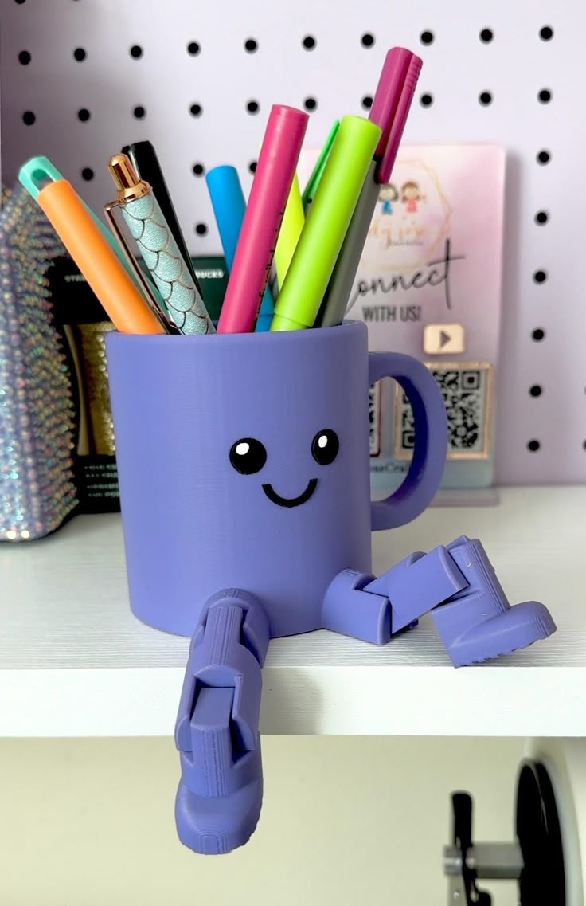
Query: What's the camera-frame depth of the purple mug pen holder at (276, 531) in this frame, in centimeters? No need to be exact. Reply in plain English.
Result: The camera is separated from the purple mug pen holder at (276, 531) by 41 cm.
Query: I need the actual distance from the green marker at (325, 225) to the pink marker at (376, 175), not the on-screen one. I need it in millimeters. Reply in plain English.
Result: The distance of the green marker at (325, 225) from the pink marker at (376, 175) is about 37 mm.
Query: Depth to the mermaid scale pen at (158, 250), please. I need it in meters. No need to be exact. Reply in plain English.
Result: The camera is separated from the mermaid scale pen at (158, 250) by 0.40 m.
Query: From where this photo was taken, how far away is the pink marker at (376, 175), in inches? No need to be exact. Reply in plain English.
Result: Measured from the camera, the pink marker at (376, 175) is 17 in away.
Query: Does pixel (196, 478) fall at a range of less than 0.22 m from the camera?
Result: no
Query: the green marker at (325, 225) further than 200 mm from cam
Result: yes
